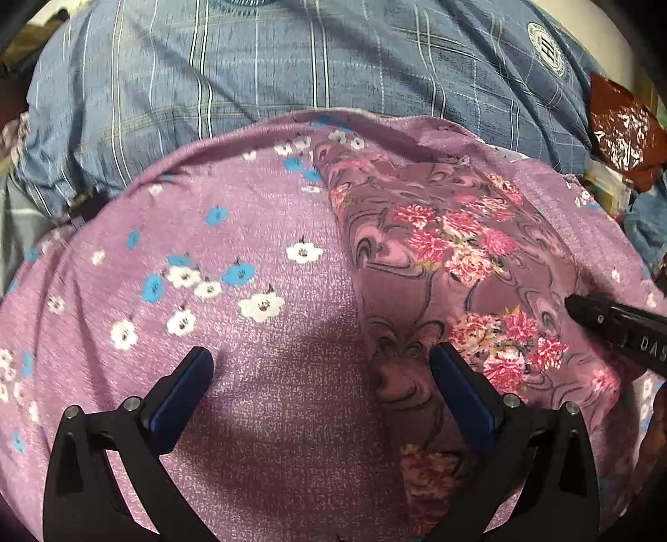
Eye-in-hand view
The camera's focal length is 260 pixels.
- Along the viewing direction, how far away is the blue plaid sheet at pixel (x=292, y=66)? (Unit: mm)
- 233 millimeters
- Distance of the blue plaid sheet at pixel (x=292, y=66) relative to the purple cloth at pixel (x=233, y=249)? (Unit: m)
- 0.24 meters
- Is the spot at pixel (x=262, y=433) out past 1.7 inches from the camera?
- yep
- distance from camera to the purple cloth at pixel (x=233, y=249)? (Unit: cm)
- 18 centimeters
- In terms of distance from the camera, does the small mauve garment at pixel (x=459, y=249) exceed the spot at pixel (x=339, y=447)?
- yep
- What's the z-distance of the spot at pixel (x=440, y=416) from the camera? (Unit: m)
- 0.07 meters
